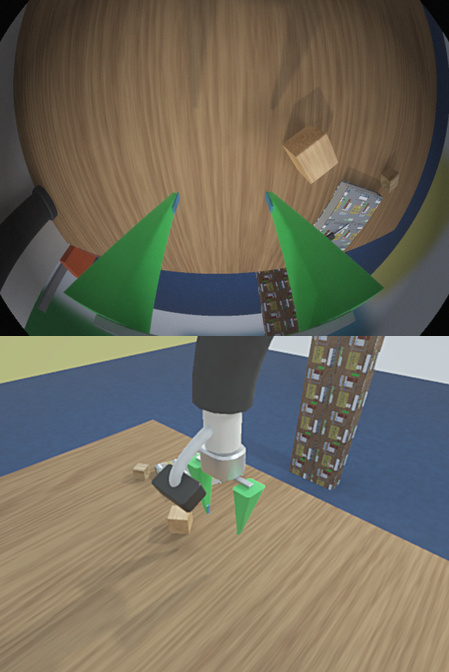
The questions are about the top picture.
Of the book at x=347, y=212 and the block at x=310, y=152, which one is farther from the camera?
The book
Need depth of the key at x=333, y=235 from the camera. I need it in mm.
Approximately 200 mm
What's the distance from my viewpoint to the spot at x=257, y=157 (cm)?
Approximately 16.7 cm
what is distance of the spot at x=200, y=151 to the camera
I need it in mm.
Approximately 164 mm
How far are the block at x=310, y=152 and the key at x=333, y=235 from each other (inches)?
Approximately 6.8 in
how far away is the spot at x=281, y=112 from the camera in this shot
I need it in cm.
Approximately 14.7 cm
